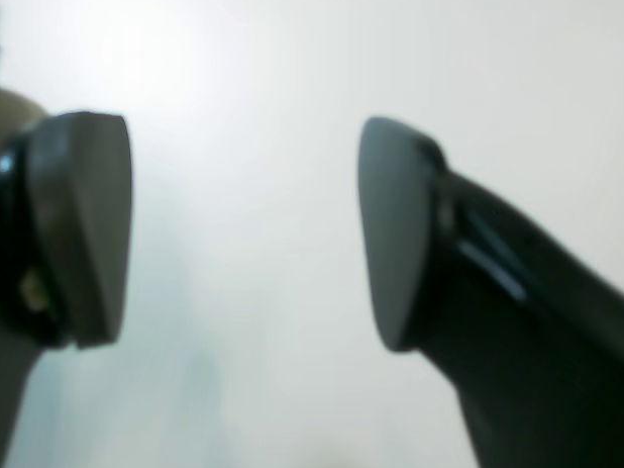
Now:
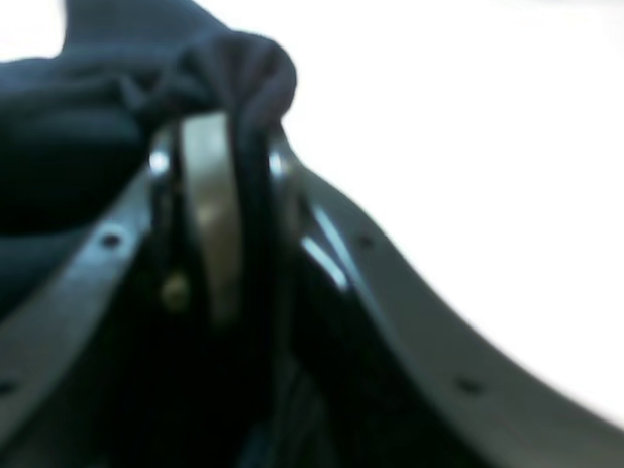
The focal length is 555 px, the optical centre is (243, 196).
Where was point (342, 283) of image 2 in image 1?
on the gripper
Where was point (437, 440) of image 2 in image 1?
on the gripper
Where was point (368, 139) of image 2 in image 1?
out of view
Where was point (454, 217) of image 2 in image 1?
out of view
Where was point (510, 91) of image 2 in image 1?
out of view
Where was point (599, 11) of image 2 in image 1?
out of view
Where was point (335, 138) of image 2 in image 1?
out of view
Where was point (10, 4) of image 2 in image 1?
out of view
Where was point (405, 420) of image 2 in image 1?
on the gripper
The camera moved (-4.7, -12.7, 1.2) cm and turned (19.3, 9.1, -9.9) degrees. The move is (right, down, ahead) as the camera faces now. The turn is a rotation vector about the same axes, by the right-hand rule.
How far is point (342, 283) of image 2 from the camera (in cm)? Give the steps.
In image 1: it moves with the camera, so can't triangulate
Estimated depth ≈ 7.5 cm
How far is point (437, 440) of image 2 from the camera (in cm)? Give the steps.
In image 1: it moves with the camera, so can't triangulate
Estimated depth ≈ 5.4 cm
